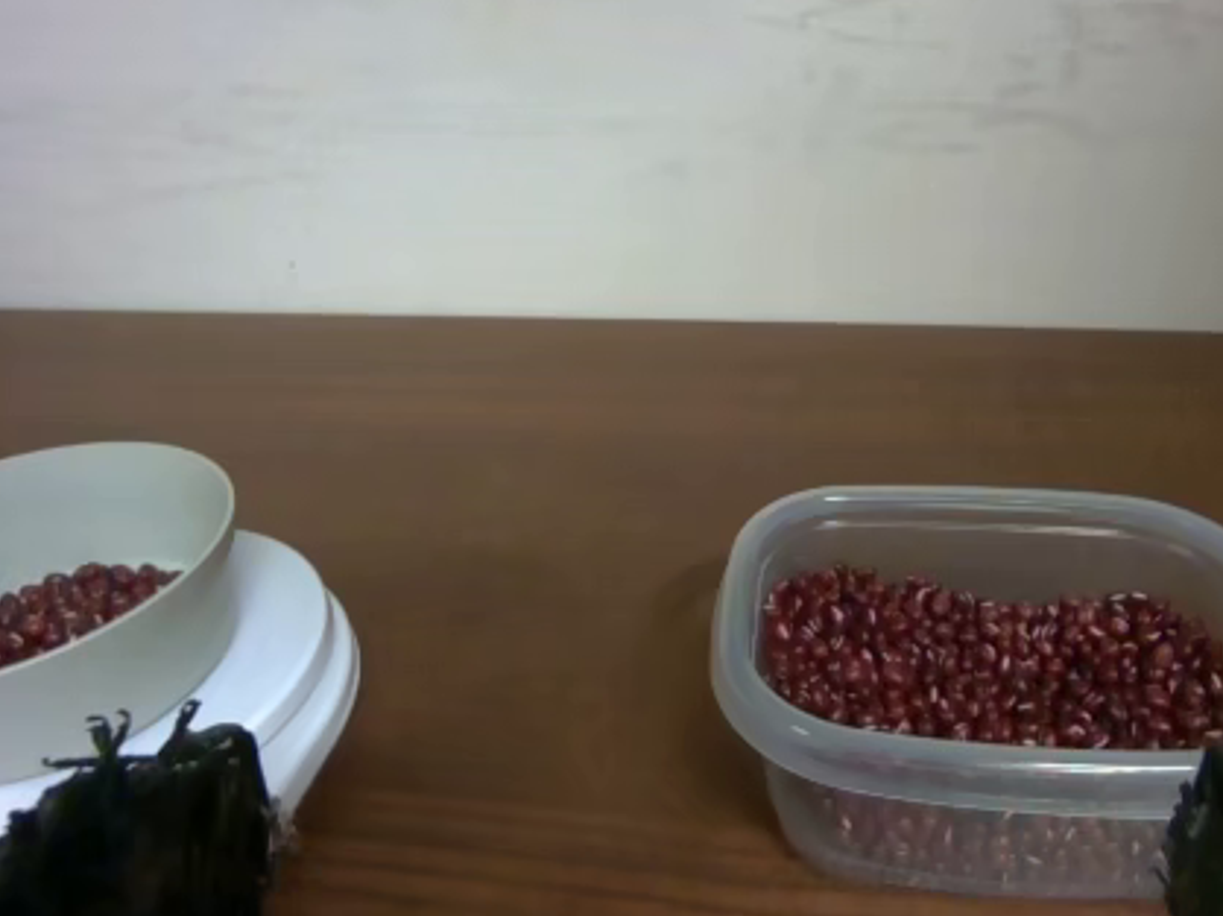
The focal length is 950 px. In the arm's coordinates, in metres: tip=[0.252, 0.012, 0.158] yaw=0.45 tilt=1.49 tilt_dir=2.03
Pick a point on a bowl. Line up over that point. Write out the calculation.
Bowl: pixel (115, 504)
Spot straight below the gripper: below the image
Error right in the image ~ -0.218 m
Error up in the image ~ 0.203 m
Image right, in the arm's axes = (cos(yaw), sin(yaw)) = (cos(0.45), sin(0.45)) = (0.900, 0.435)
Image up, in the arm's axes = (-sin(yaw), cos(yaw)) = (-0.435, 0.900)
Move = error right * image right + error up * image up = -0.218 * (0.900, 0.435) + 0.203 * (-0.435, 0.900) = (-0.285, 0.088) m
New position = tip + move = (0.252, 0.012) + (-0.285, 0.088) = (-0.033, 0.100) m
Distance to move = sqrt((-0.285)**2 + 0.088**2) = 0.298 m
Lined up before moving (within 0.02 m)? 0.298 >= 0.02, so no
